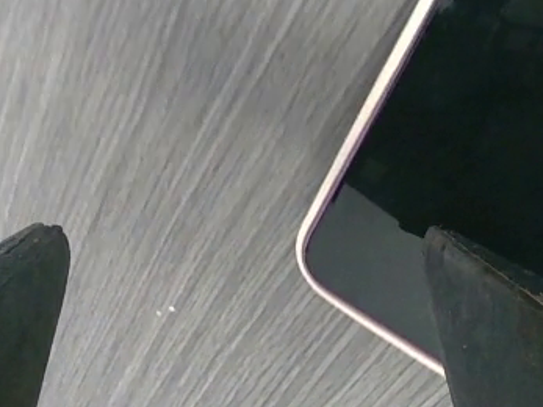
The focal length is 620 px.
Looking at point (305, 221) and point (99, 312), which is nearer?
point (305, 221)

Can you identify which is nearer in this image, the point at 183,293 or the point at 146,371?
the point at 183,293

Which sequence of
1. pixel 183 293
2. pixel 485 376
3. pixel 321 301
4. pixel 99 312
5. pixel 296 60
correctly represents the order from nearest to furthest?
pixel 485 376, pixel 296 60, pixel 321 301, pixel 183 293, pixel 99 312

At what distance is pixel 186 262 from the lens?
0.693 ft

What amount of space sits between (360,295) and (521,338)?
0.076m

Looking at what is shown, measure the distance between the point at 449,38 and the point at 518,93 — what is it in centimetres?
2.0

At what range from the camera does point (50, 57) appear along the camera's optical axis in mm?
202

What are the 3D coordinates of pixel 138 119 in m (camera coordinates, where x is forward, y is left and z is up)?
(0.197, 0.043, 0.027)

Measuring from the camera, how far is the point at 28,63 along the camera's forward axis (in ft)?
0.678

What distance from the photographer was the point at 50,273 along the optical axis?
13.8 cm

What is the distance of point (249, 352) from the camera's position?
0.706ft

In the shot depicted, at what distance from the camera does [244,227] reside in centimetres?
19.6

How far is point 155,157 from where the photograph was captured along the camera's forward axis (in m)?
0.200

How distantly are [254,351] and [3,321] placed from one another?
4.51 inches

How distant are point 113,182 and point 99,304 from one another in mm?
54

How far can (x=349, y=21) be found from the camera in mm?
157

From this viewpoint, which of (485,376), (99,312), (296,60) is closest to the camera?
(485,376)

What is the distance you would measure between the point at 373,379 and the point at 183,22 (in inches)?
4.91

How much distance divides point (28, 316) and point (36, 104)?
11.0 cm

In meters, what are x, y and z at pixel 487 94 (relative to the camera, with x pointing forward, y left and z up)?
(0.140, -0.049, 0.025)

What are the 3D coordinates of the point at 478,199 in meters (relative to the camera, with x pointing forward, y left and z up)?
(0.150, -0.050, 0.001)

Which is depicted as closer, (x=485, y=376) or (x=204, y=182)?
(x=485, y=376)

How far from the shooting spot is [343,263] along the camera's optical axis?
0.172 m
